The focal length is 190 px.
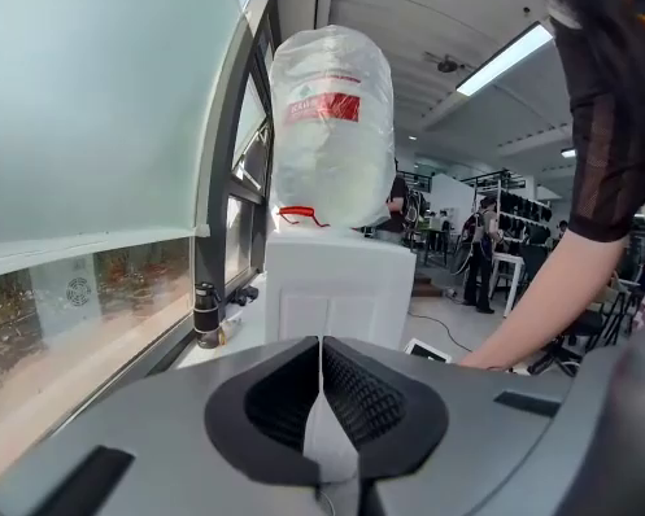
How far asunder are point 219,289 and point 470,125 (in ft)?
12.78

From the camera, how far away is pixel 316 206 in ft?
1.19

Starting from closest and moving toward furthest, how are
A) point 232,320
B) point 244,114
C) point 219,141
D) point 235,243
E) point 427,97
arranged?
point 219,141 → point 232,320 → point 244,114 → point 235,243 → point 427,97

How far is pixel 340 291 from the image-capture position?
33.4cm

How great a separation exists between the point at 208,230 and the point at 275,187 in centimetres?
50.2

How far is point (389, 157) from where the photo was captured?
36.2 centimetres

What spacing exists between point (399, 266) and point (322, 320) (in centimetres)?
16.8

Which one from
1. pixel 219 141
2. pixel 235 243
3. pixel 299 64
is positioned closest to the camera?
pixel 299 64

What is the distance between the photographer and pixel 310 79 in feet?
0.98

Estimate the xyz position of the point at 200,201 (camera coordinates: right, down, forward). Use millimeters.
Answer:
(-508, -229, 712)

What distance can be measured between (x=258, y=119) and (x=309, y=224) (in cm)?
155.7

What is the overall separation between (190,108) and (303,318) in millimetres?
828

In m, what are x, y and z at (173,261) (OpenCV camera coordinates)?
(-0.608, 0.023, 0.686)

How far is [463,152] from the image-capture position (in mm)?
2740

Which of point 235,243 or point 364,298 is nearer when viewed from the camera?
point 364,298

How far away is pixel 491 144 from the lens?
2.64 metres

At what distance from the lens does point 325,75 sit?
0.29 metres

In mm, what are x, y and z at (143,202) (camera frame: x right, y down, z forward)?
(-524, -151, 436)

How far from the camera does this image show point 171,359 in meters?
0.51

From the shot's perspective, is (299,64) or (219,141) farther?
(219,141)

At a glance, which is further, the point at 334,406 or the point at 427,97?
the point at 427,97

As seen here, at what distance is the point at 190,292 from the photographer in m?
0.77

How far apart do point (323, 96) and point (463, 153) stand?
386.4 cm
